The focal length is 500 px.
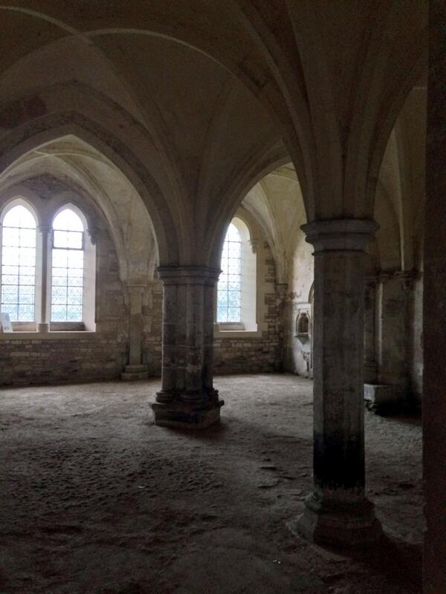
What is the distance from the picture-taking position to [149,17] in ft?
16.6

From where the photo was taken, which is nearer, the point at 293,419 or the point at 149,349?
the point at 293,419

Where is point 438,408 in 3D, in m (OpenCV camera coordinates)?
(0.73, 0.37, 1.67)

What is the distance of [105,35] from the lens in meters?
5.68

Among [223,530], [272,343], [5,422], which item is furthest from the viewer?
[272,343]

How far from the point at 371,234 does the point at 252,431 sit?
4.30 metres

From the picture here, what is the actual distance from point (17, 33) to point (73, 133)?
2133 mm

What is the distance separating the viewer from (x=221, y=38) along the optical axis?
4766 millimetres

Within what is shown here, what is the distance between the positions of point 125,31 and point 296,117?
7.82 feet

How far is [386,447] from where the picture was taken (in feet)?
22.0

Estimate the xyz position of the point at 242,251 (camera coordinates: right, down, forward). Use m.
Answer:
(0.59, -1.37, 14.89)

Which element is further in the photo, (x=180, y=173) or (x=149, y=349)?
(x=149, y=349)

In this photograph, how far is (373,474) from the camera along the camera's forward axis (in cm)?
556

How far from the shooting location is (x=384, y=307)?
9.21 metres

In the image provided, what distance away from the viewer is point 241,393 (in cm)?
1100

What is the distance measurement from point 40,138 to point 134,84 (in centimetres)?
190

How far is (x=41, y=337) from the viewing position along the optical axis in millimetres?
12391

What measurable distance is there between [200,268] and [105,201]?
5.94m

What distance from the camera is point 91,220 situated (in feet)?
43.0

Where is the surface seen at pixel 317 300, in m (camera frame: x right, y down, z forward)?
(0.79, 0.03, 4.15)

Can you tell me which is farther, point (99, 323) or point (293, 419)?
point (99, 323)

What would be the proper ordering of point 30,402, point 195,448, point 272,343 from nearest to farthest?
point 195,448
point 30,402
point 272,343

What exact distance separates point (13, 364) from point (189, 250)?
22.0 feet
